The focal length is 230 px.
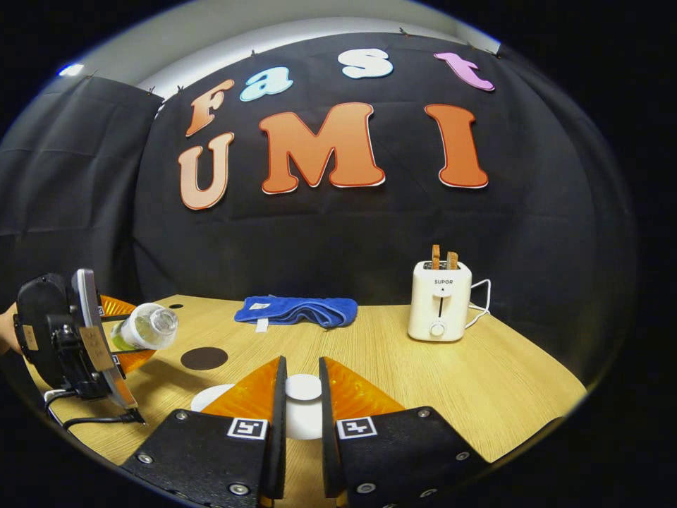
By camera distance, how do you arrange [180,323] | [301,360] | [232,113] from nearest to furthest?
[301,360] → [180,323] → [232,113]

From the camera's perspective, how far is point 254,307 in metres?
0.568

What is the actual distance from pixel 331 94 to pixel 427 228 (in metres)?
0.521

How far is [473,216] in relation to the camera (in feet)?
1.596

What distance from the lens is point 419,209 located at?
1.693 feet

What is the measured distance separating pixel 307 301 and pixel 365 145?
46.3 centimetres

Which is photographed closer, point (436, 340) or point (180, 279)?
point (436, 340)

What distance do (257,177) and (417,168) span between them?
1.437 feet

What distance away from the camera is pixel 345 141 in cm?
51.9

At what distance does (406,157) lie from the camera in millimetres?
496

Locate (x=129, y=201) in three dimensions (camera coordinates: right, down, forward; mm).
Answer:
(-933, -293, 661)

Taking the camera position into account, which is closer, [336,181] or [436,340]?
[436,340]

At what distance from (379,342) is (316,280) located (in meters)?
0.276

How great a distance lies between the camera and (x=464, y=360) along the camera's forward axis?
0.286 meters

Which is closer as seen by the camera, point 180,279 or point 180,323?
point 180,323

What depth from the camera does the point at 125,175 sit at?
62.0 centimetres

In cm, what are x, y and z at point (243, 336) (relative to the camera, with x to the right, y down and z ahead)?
(-19.8, 20.4, 42.1)

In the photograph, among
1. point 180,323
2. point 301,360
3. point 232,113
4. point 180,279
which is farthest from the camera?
point 180,279

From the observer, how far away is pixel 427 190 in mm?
501

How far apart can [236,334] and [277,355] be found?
0.146m

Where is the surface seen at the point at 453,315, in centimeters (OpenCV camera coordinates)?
(20.6, 11.7, 34.2)

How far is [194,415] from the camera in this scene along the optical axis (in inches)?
2.10

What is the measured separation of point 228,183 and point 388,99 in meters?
0.566
